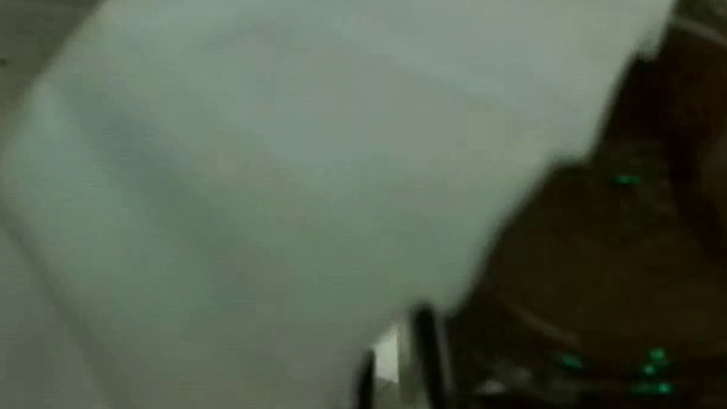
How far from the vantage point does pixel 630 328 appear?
0.389 feet

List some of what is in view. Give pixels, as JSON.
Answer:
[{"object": "coffee jar", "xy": [666, 259]}, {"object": "white pleated sheet", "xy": [270, 173]}]

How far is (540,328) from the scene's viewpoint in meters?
0.122

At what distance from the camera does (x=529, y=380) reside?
11.8 cm

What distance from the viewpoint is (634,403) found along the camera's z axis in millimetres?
115
